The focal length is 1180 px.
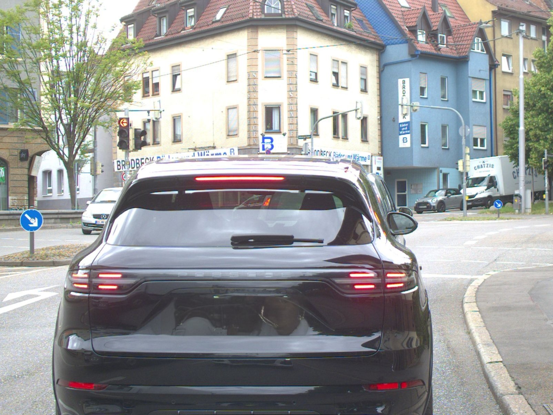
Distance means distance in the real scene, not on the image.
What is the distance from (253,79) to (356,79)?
27.0 feet

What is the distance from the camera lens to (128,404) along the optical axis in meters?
5.58

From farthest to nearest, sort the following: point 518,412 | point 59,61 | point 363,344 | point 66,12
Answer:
1. point 59,61
2. point 66,12
3. point 518,412
4. point 363,344

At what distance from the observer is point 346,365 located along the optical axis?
5551 millimetres

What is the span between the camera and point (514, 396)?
26.4 ft

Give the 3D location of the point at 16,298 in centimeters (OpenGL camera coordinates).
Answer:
(-332, -115, -1511)

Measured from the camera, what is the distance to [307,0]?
70.7 metres

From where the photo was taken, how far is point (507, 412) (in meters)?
7.87

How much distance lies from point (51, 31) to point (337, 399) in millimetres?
54535

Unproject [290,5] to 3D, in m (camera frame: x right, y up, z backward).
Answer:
(0.82, 11.76, -69.20)

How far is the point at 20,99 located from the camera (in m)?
57.6

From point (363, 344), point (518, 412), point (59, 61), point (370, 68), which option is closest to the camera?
point (363, 344)

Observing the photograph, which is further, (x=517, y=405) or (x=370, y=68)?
(x=370, y=68)

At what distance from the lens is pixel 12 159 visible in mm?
57106

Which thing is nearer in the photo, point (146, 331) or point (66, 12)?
point (146, 331)

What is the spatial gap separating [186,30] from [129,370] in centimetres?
7035

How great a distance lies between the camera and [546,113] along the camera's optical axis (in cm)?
6585

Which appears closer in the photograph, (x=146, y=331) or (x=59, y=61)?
(x=146, y=331)

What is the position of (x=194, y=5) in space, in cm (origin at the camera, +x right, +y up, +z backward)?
(-516, 1258, -7400)

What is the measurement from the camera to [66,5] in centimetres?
4998

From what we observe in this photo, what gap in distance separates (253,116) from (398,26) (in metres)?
14.6

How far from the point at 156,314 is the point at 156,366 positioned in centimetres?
25

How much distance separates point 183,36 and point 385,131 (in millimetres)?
14641
